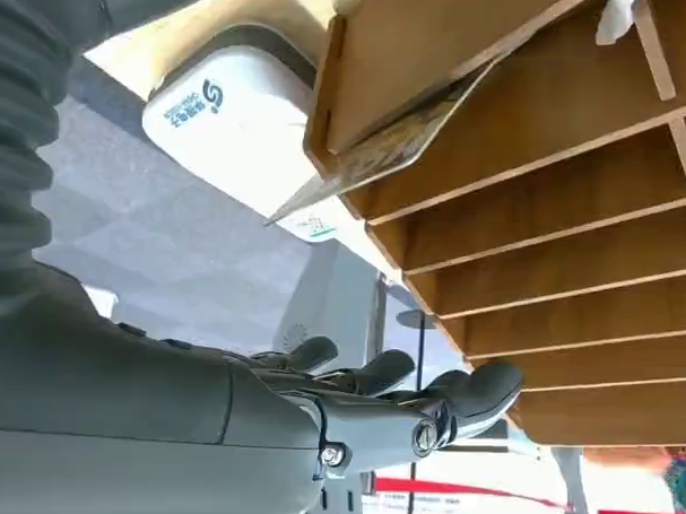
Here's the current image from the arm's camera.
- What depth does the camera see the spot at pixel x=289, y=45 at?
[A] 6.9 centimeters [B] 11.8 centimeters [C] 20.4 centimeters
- [C]
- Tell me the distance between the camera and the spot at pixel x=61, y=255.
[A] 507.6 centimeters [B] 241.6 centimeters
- [B]
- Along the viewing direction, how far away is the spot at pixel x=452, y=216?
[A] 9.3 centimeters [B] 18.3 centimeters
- [B]
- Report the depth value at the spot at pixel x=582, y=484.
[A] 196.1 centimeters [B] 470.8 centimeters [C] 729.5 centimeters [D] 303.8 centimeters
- [D]
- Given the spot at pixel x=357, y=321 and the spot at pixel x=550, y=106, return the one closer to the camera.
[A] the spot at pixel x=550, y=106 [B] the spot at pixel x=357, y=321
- [A]
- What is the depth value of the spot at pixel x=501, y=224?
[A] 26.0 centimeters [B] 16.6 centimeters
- [B]
